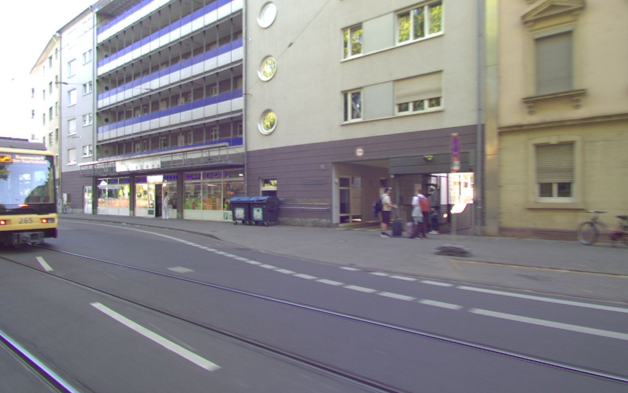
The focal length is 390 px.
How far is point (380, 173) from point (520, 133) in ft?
28.7

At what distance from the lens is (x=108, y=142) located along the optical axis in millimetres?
31377

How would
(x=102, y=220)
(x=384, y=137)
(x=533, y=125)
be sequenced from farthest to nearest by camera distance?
(x=102, y=220)
(x=384, y=137)
(x=533, y=125)

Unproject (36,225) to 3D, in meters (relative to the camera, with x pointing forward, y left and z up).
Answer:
(10.58, 7.85, -0.80)

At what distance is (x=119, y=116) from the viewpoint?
33911 millimetres

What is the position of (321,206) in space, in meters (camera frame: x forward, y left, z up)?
(18.21, -0.31, -0.46)

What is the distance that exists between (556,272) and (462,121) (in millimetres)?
7640

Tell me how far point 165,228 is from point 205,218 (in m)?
4.09

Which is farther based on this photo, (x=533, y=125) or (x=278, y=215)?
(x=278, y=215)

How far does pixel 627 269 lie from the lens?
7.99 meters

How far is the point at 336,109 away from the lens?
17720 mm

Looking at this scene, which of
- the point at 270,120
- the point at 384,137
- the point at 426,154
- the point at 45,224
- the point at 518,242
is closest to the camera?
the point at 45,224

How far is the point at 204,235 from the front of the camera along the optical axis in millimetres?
16015

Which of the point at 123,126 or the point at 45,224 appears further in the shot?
the point at 123,126

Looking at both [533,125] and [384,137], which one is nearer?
[533,125]

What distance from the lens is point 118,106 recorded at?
105 ft

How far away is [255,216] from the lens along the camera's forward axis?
63.4ft

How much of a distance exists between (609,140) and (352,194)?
33.1 feet

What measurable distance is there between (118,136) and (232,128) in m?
11.9

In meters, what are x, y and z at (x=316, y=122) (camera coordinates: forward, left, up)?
(18.37, -0.10, 3.37)

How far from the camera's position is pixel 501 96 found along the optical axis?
13809 mm

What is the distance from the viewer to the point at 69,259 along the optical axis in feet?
30.3

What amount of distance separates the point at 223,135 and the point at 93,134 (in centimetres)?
1535
